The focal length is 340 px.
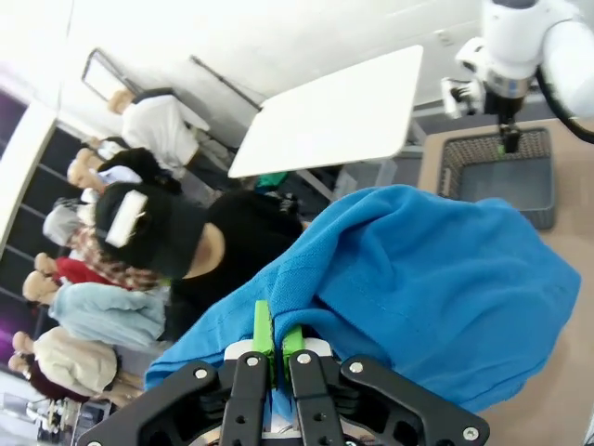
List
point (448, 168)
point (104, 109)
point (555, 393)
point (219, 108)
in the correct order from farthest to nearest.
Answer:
point (104, 109) > point (219, 108) > point (448, 168) > point (555, 393)

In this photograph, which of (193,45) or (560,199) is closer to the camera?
(560,199)

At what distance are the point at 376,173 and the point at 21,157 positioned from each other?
207.29 inches

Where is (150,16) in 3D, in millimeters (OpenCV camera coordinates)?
(-1045, -1586, 2010)

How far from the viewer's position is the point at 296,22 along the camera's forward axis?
5.950 ft

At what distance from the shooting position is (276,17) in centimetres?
180.7

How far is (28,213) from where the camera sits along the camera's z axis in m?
4.326

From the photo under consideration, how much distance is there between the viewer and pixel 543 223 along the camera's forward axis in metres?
0.628

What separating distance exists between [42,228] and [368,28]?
550.0 cm

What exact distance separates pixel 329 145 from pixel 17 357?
10.386ft

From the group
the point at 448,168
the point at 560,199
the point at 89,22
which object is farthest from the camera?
the point at 89,22

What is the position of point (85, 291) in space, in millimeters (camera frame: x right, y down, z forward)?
(-1075, 326, 1522)

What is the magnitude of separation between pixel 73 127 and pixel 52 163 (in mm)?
706

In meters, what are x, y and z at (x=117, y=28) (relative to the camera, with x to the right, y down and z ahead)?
(-1.444, -1.669, 2.190)

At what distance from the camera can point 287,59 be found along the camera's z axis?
7.130 ft

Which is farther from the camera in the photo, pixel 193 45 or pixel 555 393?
pixel 193 45

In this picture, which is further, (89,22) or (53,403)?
(53,403)

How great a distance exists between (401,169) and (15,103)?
5674 mm

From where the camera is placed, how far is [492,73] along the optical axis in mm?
408

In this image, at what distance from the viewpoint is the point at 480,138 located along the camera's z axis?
2.494ft

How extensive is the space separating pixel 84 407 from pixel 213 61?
15.788 feet

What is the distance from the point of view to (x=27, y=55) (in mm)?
2736

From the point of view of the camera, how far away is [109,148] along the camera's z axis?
471.6 centimetres
